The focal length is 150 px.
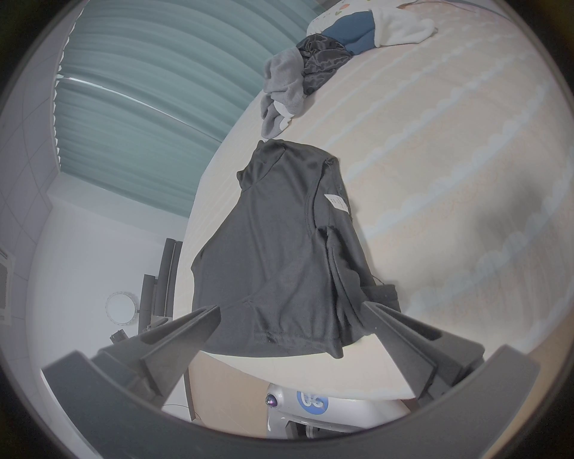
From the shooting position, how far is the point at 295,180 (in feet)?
0.79

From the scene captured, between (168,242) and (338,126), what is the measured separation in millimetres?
2715

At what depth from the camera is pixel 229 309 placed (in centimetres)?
28.6

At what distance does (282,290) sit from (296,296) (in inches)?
1.01

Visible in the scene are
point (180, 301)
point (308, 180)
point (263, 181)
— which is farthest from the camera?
point (180, 301)

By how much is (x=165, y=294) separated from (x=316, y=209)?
252.7 centimetres

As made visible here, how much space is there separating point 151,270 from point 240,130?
7.671ft

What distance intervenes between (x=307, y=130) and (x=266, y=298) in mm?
308

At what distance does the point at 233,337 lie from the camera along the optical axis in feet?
0.82

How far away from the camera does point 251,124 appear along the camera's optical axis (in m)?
0.62

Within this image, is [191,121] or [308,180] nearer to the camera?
[308,180]

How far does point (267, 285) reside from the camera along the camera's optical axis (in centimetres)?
22.0

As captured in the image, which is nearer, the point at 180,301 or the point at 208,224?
the point at 208,224

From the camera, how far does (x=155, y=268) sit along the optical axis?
184.3 centimetres

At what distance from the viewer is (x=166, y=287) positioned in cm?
179.3

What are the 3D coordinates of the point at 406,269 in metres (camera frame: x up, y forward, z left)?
(-0.033, 0.107, -0.101)

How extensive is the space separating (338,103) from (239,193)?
329mm

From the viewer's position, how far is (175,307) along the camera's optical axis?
77.4cm

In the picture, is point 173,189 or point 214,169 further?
point 173,189

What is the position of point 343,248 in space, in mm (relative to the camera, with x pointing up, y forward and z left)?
(-19, 149, -57)

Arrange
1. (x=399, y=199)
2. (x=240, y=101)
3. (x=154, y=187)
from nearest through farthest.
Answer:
(x=399, y=199)
(x=240, y=101)
(x=154, y=187)

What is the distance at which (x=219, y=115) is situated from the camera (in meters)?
1.23

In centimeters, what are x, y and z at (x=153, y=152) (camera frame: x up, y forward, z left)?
(90.0, 134.6, 156.2)
